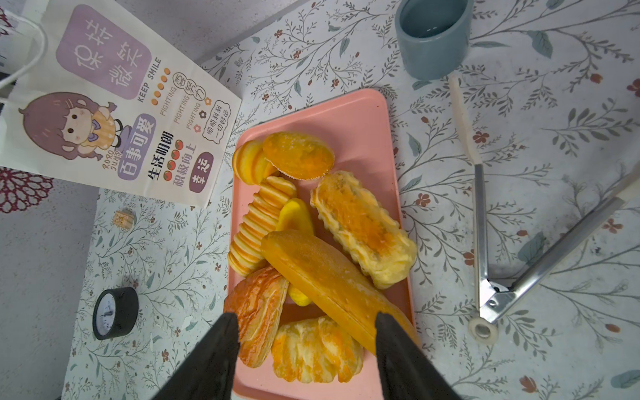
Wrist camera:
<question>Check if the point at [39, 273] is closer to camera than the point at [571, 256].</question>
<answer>No</answer>
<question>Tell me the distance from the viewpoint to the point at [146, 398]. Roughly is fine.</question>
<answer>Close to 438mm.</answer>
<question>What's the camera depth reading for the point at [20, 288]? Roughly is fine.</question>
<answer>I'd estimate 556mm.</answer>
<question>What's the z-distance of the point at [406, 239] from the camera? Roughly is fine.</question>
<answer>Estimated at 261mm.</answer>
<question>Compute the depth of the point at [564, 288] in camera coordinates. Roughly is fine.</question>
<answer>It's about 242mm away.</answer>
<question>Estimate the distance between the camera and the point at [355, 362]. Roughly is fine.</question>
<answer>265mm or so.</answer>
